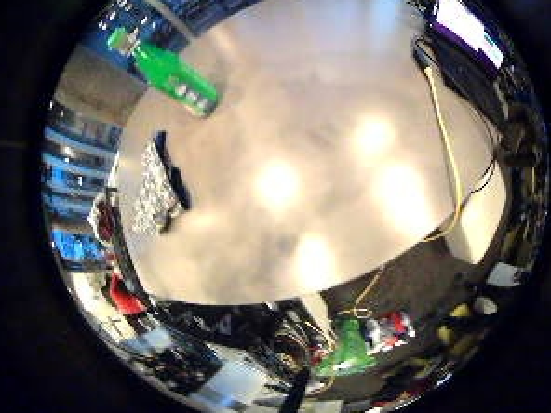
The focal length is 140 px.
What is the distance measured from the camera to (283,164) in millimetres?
202

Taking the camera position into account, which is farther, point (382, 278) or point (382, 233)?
point (382, 278)

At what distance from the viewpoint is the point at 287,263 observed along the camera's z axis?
0.214 m

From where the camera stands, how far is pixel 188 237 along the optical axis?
0.284 metres

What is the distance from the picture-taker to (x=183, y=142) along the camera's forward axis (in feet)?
0.911

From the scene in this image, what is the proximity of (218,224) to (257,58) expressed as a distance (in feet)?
1.180

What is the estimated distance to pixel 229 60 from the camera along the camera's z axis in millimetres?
225

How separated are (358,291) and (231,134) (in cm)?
110.9

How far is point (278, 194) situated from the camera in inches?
8.21

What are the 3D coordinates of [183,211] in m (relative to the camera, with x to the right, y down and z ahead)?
(-0.190, 0.017, 0.268)

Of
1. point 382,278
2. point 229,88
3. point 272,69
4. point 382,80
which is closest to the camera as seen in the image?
point 382,80

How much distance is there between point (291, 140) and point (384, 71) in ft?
0.751

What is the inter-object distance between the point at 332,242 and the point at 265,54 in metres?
0.399

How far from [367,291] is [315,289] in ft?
3.051

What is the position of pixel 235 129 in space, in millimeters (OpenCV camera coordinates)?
(-76, -135, 225)

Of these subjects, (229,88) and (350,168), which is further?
(229,88)

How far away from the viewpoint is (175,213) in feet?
0.896

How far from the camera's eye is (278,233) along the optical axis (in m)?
0.214

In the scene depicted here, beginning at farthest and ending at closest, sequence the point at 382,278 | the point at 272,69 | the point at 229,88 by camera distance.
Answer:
the point at 382,278 → the point at 229,88 → the point at 272,69

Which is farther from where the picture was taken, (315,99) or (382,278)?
(382,278)

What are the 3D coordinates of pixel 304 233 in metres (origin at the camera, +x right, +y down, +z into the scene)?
(0.041, 0.040, 0.201)

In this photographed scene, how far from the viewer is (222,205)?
24.4cm

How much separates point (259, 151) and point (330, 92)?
155 millimetres
